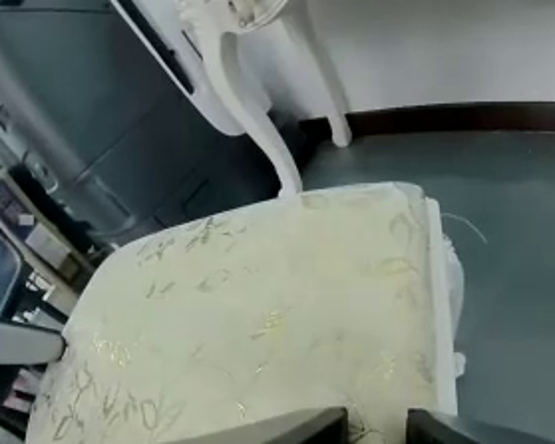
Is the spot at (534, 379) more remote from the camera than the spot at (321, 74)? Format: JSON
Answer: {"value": false}
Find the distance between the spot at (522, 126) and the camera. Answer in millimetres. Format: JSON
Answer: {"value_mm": 719}
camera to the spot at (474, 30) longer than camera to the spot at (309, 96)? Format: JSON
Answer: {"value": false}
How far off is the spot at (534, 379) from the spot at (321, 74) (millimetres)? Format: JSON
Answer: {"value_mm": 1013}
